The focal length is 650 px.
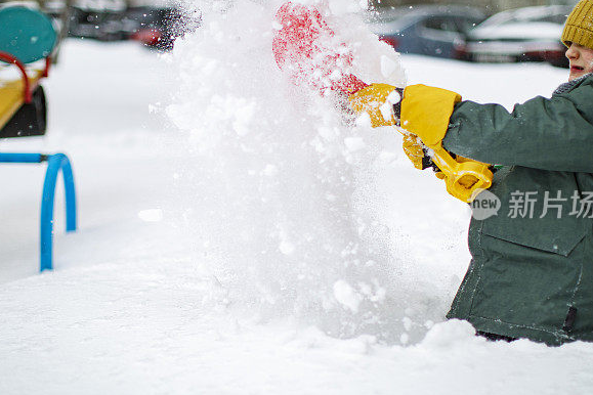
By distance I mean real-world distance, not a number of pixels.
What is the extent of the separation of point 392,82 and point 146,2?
21204mm

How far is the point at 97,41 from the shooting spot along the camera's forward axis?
62.8 feet

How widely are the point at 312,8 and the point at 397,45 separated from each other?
1091cm

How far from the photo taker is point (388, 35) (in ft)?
39.1

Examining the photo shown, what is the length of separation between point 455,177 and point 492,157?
28 cm

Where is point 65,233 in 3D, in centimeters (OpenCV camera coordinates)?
(-152, 24, 426)

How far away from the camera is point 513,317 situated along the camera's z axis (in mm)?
2011

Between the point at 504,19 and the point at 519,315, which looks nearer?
the point at 519,315

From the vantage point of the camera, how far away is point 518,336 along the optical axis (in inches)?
78.8

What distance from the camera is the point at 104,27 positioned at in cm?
1913

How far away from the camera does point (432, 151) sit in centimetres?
205

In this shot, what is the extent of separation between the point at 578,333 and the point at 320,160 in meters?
0.93

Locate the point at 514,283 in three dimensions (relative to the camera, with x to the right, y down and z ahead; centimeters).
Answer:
(67, 27, 202)

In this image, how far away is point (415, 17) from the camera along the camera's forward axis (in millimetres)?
13447

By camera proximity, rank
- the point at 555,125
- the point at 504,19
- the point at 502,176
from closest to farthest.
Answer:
the point at 555,125, the point at 502,176, the point at 504,19

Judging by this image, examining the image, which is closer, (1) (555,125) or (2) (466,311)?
(1) (555,125)

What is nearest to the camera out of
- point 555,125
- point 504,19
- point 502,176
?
point 555,125

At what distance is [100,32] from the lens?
19069 millimetres

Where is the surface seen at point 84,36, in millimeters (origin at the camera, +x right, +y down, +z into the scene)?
(-6098, -4639, 18765)

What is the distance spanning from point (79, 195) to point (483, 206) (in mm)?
4265

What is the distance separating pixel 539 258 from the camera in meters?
1.98

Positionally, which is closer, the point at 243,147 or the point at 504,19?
the point at 243,147

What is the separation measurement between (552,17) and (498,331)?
1100 centimetres
